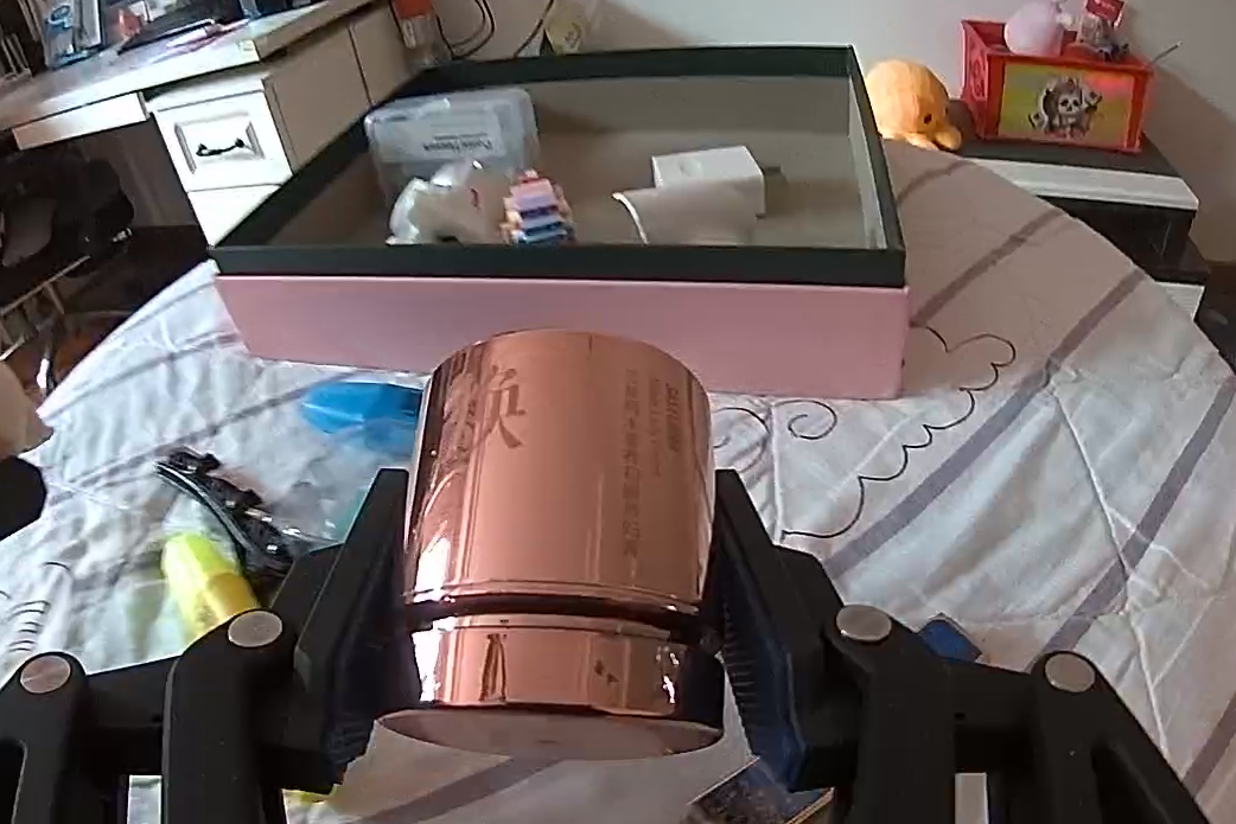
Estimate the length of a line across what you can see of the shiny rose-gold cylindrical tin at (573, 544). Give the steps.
Actual size ~ 3.8 cm
Edges: (405, 534), (708, 553)
Apparent size = sqrt((708 - 405)**2 + (553 - 534)**2) = 304 px
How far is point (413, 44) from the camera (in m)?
1.389
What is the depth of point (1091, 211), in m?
0.948
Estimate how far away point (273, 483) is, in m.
0.251
